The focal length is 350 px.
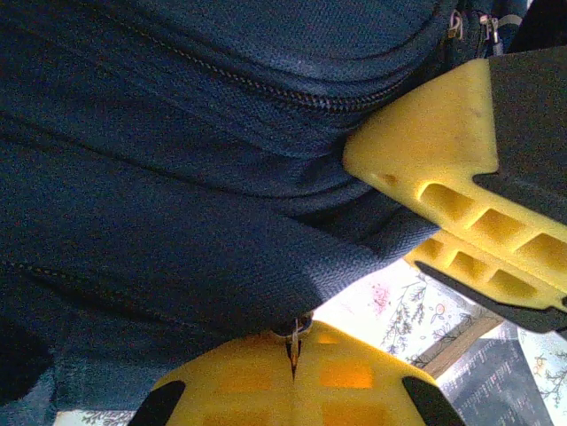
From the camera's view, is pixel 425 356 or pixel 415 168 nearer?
pixel 415 168

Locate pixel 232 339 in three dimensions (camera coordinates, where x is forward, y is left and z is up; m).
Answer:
(0.082, 0.013, -0.030)

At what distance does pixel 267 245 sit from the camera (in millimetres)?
76

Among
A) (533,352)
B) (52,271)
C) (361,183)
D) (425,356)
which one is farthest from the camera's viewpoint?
(533,352)

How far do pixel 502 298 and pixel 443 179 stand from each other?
0.04m

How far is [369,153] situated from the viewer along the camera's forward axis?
8.7 centimetres

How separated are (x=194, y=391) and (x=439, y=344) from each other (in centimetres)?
26.8

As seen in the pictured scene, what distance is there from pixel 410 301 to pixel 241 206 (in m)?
0.23

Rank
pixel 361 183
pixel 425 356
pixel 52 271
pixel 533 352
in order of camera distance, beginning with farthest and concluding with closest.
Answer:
1. pixel 533 352
2. pixel 425 356
3. pixel 361 183
4. pixel 52 271

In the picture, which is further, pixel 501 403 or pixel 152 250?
pixel 501 403

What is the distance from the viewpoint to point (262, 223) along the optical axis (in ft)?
0.26

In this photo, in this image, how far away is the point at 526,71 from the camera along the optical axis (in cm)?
7.7

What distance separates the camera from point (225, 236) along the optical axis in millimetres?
76

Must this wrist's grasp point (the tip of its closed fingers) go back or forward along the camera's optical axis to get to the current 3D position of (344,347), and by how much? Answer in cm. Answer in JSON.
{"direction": "back", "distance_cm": 1.8}

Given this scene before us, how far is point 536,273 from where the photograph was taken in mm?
72

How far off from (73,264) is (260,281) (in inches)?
1.59

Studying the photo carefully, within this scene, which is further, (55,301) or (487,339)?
(487,339)

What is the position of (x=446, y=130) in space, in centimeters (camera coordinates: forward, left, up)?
(7.4, -3.4, 1.8)

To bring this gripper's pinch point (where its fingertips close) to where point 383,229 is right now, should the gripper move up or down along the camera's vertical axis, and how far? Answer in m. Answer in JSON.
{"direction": "up", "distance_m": 0.030}

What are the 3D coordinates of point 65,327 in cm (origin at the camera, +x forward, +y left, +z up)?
(8.2, 5.3, -2.7)

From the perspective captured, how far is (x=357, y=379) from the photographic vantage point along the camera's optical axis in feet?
0.21

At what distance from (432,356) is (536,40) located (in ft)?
0.75

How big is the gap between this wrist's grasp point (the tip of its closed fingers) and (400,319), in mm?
198

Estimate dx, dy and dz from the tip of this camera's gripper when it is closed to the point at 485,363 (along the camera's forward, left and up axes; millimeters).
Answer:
(182, -159, -87)

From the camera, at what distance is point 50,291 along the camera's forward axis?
0.08 m

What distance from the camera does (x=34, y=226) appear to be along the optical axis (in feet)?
0.23
